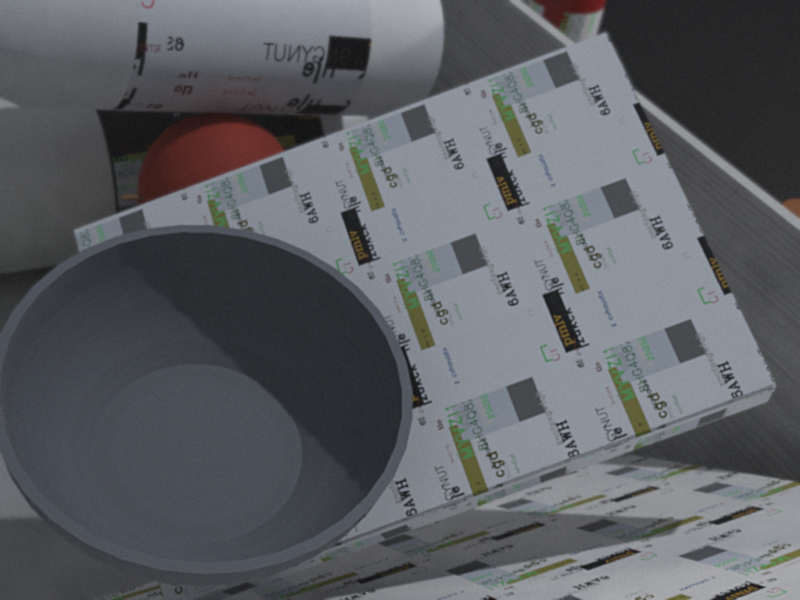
**Question:** If you measured from the camera, how much farther would the spot at pixel (100, 50) be than the bowl at (201, 404), in inches?
**Answer:** 4

**Question:** please estimate depth for the spot at pixel (207, 481)
(Unit: inches)
**Answer:** 13

**Question:** Please tell me the depth of the spot at pixel (621, 551) as seen from the camera. (Unit: inches)
**Answer:** 13

**Question:** The spot at pixel (207, 481) is how far from the bowl at (201, 404), in inches?
**Answer:** 1

**Question:** Can you tell if the spot at pixel (658, 490) is more than 8.5 inches away from the camera? Write 1 for yes and 0 for no.
**Answer:** 1

**Question:** does the spot at pixel (173, 160) exceed 10 inches in distance from the camera
Write 1 for yes and 0 for no.
**Answer:** 1

**Question:** Is the spot at pixel (227, 261) in front of the spot at pixel (69, 250), as seen from the camera? Write 1 for yes and 0 for no.
**Answer:** 1

**Question:** what's the real distance the spot at pixel (69, 250) to the spot at pixel (173, 160)
(Unit: inches)
**Answer:** 4

